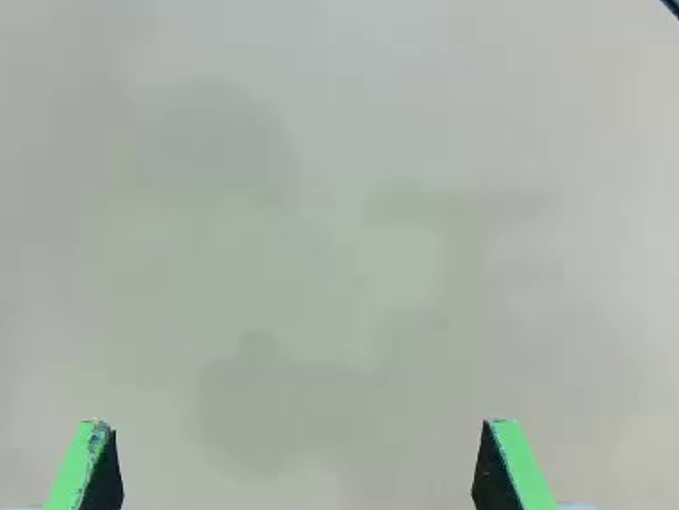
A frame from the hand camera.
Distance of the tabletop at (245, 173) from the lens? Roughly 26.7 cm
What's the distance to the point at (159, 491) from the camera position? Roughly 24.3 cm
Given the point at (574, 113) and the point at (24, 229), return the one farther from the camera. The point at (574, 113)
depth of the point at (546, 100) Roughly 31.0 cm
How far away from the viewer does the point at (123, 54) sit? Roughly 25.9 cm
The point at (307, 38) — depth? Roughly 28.1 cm
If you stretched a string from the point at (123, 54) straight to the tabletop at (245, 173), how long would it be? Roughly 7.5 cm
